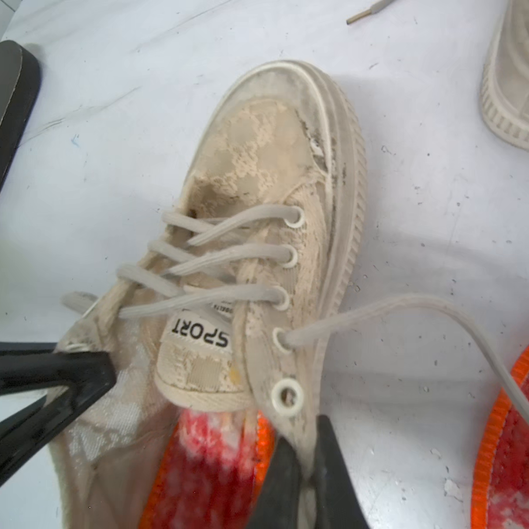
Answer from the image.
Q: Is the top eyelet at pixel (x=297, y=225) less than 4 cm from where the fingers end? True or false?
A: False.
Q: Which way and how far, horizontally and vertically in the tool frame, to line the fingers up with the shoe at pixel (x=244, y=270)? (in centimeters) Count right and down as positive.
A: -2, -4
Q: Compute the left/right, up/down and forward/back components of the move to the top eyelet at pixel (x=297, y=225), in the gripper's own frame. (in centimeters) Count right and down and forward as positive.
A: -1, -5, 5
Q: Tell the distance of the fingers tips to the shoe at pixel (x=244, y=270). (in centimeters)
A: 6
